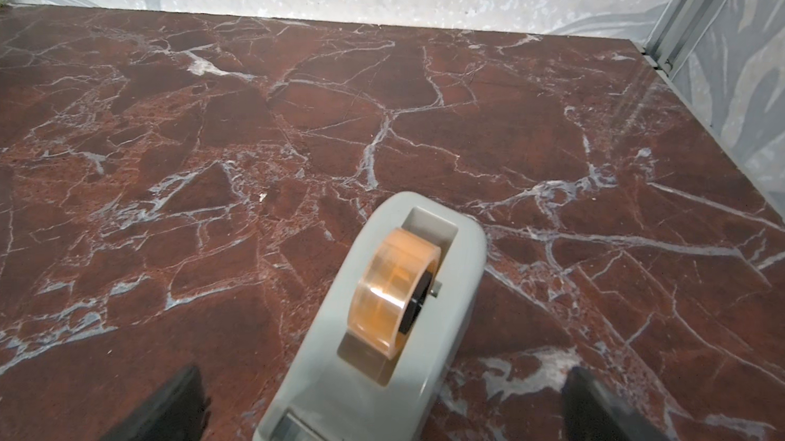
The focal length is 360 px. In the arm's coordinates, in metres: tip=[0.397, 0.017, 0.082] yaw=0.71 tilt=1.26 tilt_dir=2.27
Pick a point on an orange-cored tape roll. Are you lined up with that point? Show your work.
Orange-cored tape roll: at (407, 256)
Going straight down, the gripper lands at: (377, 426)
Offset right in the picture: about 0.010 m
Offset up in the picture: about 0.044 m
Picture right, in the arm's axes = (cos(yaw), sin(yaw)) = (cos(0.71), sin(0.71)) = (0.758, 0.652)
Picture up, in the arm's axes = (-sin(yaw), cos(yaw)) = (-0.652, 0.758)
Move = offset right * picture right + offset up * picture up = 0.010 * (0.758, 0.652) + 0.044 * (-0.652, 0.758) = (-0.021, 0.040) m
Target = tip + move = (0.397, 0.017) + (-0.021, 0.040) = (0.376, 0.057) m
Length of the move = sqrt((-0.021)^2 + 0.040^2) = 0.045 m
Lined up (within 0.02 m)? 0.045 >= 0.02, so no
